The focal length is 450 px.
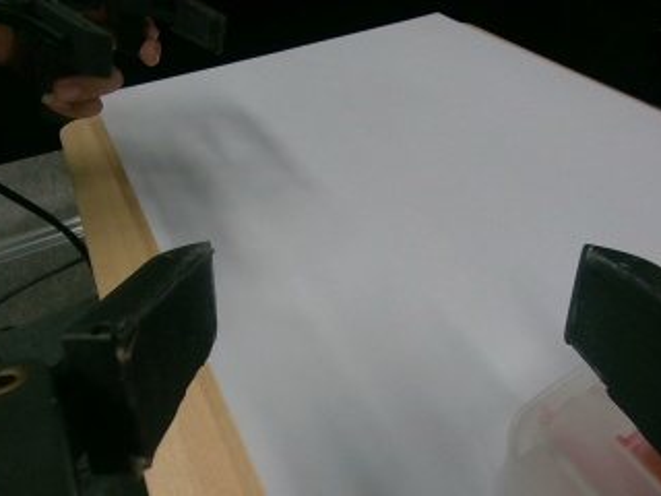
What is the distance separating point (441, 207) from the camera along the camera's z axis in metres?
0.36

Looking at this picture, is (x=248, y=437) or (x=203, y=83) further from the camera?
(x=203, y=83)

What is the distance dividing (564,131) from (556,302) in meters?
0.23

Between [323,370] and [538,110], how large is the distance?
0.37 m

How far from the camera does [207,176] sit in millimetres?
405

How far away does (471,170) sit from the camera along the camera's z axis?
1.294ft

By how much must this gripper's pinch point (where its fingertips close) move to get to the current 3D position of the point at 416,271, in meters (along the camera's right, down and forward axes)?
(0.047, 0.010, 0.201)

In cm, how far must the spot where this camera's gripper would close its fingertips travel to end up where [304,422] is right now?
15.9

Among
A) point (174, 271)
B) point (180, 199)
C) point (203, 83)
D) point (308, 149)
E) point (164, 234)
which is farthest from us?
point (203, 83)

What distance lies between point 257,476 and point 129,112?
0.41m

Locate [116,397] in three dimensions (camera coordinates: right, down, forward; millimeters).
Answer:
(-30, 21, 63)

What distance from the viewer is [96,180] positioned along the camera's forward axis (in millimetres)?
441

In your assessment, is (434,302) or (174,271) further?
(434,302)

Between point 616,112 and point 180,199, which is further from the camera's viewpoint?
point 616,112

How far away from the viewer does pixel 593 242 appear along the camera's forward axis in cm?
32.5

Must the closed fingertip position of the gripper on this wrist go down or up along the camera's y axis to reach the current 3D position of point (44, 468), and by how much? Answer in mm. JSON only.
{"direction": "down", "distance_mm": 17}

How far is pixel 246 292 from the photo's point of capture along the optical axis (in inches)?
12.13

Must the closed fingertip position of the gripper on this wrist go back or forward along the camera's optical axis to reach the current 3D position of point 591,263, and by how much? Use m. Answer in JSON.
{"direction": "back", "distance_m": 0.025}

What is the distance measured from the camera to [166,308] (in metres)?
0.07

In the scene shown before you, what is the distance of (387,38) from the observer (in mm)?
612

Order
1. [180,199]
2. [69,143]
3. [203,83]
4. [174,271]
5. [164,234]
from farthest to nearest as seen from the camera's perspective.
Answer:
[203,83] → [69,143] → [180,199] → [164,234] → [174,271]

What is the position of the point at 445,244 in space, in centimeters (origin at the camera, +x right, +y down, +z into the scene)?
(8.5, -0.2, 33.0)

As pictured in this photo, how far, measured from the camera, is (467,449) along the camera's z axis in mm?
226

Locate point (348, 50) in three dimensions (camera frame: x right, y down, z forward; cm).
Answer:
(2.4, -25.9, 58.7)

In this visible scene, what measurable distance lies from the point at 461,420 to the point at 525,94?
0.39 m

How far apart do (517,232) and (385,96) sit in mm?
239

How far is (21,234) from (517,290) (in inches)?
57.20
